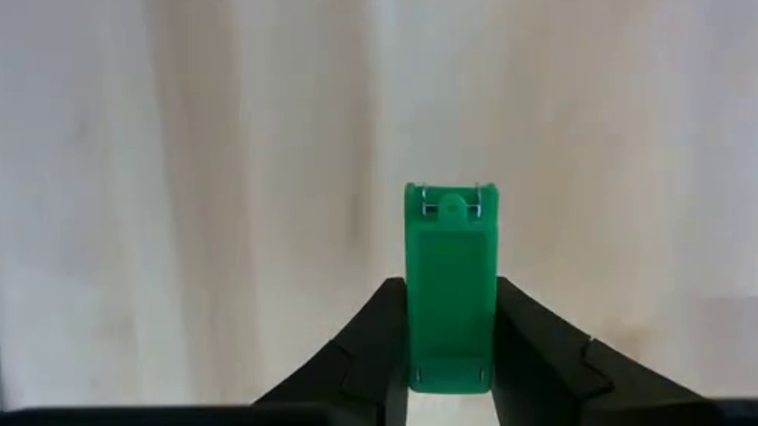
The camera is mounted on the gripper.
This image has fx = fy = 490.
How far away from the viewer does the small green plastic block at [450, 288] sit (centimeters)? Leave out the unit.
9.1
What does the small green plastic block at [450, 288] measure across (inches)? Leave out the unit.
0.7
